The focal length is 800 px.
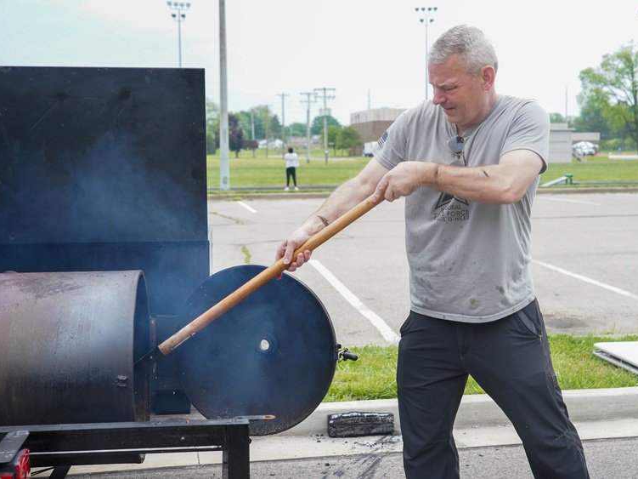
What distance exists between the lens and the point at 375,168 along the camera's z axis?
3.00 metres

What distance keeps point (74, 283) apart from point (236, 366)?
718 millimetres

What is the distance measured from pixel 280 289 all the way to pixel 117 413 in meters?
0.77

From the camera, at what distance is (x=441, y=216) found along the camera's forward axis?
109 inches

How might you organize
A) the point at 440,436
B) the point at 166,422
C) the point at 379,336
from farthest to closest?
1. the point at 379,336
2. the point at 440,436
3. the point at 166,422

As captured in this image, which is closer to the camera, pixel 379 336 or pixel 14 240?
pixel 14 240

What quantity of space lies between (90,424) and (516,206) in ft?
5.05

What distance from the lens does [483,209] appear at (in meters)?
2.68

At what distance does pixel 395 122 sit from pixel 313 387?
105 centimetres

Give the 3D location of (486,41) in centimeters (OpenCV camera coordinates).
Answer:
(54, -64, 257)

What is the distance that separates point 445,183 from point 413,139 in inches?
17.2

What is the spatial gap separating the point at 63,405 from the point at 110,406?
15 centimetres

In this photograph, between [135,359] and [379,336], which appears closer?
[135,359]

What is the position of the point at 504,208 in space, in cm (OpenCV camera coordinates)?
(62, -11, 267)

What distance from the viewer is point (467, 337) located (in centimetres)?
273

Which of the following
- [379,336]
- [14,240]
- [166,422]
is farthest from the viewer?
[379,336]

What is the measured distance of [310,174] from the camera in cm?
3877

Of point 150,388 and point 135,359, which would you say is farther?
point 150,388

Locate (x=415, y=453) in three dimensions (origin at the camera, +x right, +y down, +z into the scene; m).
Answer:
(0.34, 0.75, 2.81)

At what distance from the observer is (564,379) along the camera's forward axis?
4630mm

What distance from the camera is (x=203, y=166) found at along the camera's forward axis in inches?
146

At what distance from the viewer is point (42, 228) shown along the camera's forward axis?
3.64 meters

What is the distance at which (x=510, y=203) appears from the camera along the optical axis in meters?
2.55
